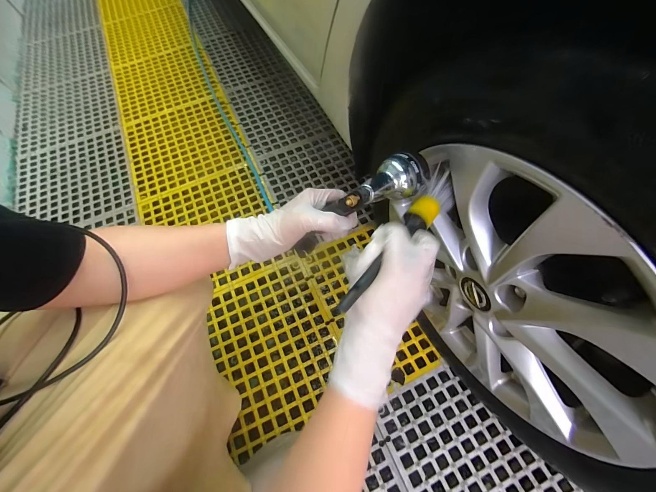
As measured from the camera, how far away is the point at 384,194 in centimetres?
33.6

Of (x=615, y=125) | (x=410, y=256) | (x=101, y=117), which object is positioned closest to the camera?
(x=615, y=125)

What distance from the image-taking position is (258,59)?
1.140 meters

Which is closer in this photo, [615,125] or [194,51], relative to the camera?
[615,125]

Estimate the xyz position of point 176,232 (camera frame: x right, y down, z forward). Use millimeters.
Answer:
(-184, -17, 336)

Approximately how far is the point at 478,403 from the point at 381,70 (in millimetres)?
649

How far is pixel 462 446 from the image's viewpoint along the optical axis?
1.806ft

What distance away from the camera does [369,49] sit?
0.338m

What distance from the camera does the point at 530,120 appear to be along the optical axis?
0.229 metres

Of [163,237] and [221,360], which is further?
[221,360]

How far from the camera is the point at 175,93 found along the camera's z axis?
1.064m

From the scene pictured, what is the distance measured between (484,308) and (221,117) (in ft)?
3.316

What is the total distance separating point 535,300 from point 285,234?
11.70 inches

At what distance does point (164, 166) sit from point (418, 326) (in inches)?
36.13

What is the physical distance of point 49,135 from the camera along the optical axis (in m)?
0.953

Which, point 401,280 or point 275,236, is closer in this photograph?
point 401,280

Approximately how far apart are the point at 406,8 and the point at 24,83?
151.0 cm

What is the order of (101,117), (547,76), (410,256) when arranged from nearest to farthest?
(547,76) → (410,256) → (101,117)

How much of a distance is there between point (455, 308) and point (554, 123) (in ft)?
1.106

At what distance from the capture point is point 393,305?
0.282 metres

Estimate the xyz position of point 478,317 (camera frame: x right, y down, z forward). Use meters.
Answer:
(0.222, 0.105, 0.407)

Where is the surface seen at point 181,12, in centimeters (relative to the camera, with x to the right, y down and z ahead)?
(-67.6, -107.9, 127.6)

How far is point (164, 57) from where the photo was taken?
1.147 metres
